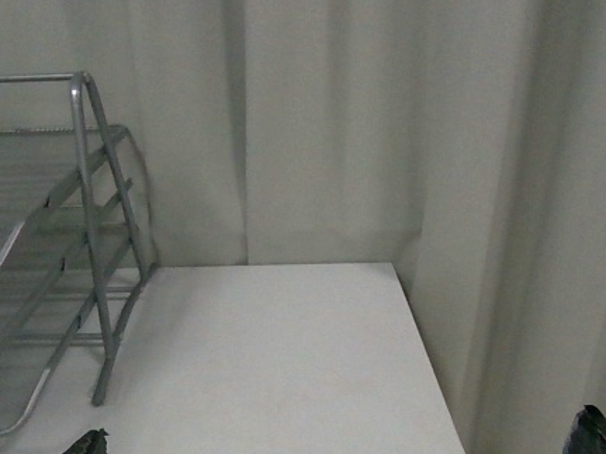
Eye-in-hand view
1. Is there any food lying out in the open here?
No, none is visible.
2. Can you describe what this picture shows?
A grey metal wire rack with sloping tiers stands on the left of a plain white surface, with pale curtains hanging behind and to the right, and dark gripper tips peek in at the bottom edges.
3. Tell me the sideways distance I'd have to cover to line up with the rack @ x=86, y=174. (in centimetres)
Best guess: 16.8 cm to the left.
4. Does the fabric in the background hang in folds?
Yes, it does.
